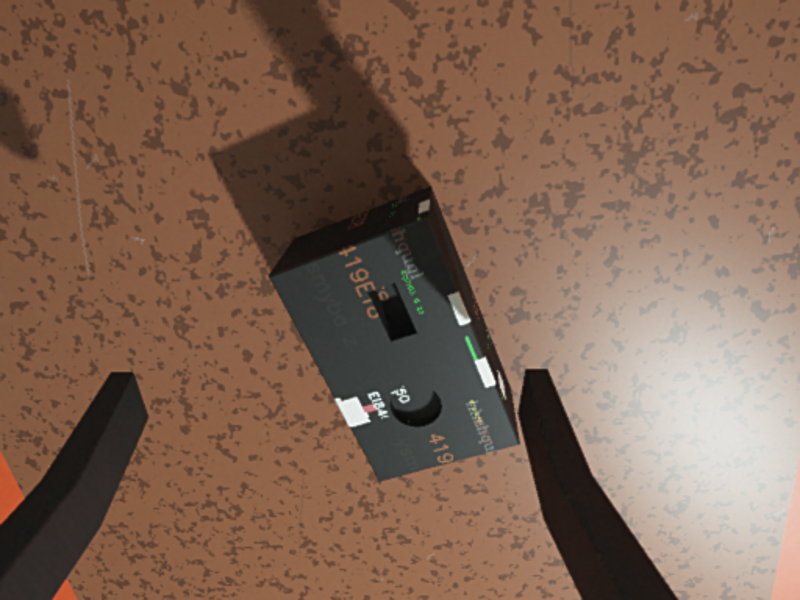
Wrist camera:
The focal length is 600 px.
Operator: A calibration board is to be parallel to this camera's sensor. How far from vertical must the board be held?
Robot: ~64 deg
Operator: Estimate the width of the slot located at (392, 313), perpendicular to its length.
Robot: ~0.8cm
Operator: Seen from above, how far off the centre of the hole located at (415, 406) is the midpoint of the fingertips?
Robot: ~2.7cm
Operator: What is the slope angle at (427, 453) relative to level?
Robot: ~0 deg
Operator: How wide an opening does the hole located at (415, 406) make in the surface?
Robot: ~1.4cm
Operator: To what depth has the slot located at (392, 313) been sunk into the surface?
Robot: ~0.8cm
